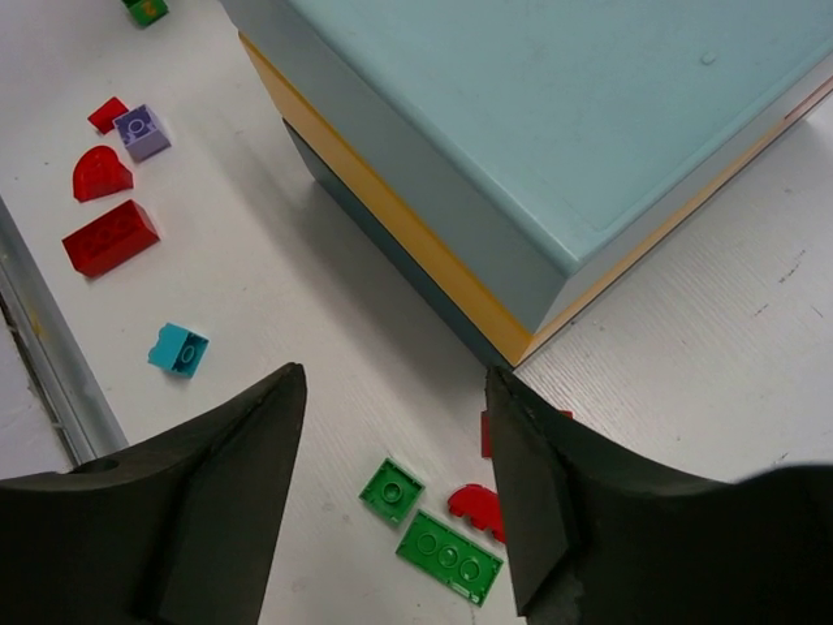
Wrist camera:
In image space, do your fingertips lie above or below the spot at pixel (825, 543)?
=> The fingertips appear above the spot at pixel (825, 543) in the camera image.
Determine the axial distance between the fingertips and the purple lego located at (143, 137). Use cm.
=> Something like 30.3 cm.
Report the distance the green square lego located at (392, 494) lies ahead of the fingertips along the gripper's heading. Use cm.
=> The green square lego located at (392, 494) is 4.5 cm ahead.
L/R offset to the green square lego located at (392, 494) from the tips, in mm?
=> Maybe 11 mm left.
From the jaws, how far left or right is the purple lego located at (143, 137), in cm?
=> It comes to 22.5 cm left.
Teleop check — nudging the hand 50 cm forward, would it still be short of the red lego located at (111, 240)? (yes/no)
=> no
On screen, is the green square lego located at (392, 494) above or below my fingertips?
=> The green square lego located at (392, 494) appears below the fingertips in the picture.
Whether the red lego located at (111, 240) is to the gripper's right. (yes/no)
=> no
